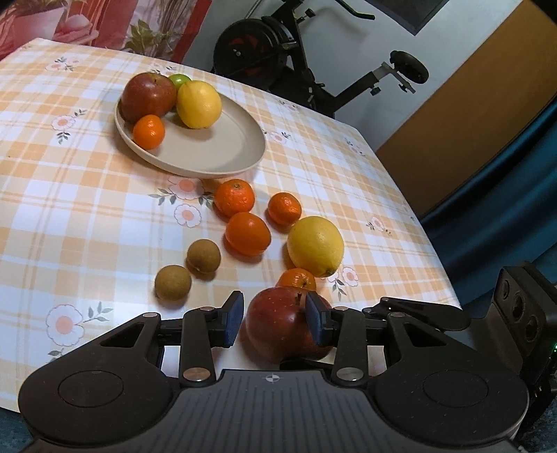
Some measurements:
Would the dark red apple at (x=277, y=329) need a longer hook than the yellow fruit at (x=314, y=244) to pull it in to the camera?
no
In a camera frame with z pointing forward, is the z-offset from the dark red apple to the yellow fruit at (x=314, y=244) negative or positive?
positive
